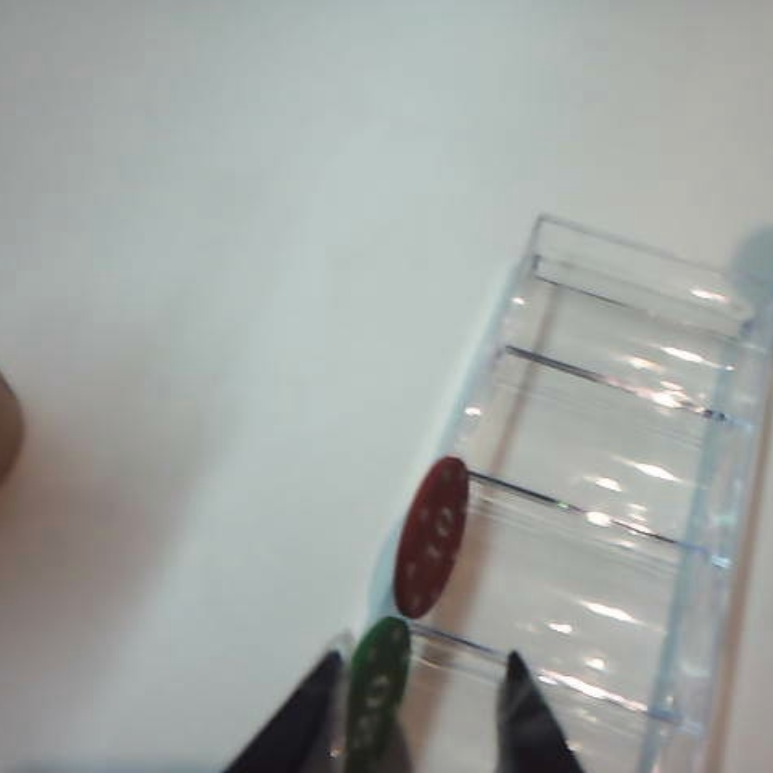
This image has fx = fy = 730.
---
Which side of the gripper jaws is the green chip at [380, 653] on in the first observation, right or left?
left
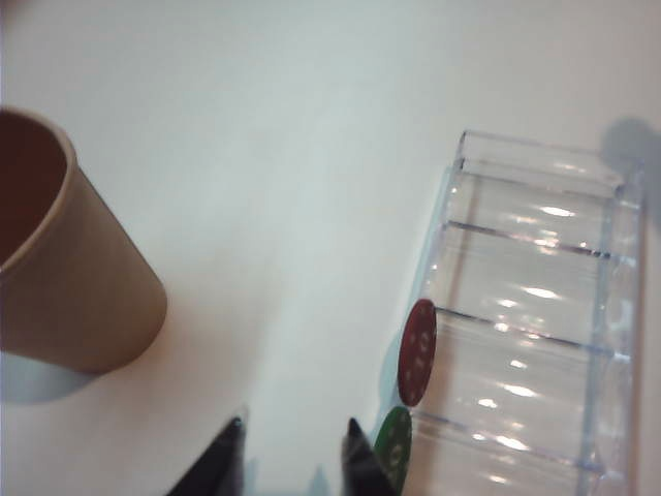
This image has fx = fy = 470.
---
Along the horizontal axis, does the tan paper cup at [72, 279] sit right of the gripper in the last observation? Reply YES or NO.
NO
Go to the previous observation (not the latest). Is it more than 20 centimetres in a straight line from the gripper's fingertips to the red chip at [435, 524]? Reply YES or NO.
NO
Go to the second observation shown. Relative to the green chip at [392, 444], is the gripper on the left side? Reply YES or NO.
YES
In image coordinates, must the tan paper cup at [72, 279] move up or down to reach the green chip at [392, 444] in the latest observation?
down
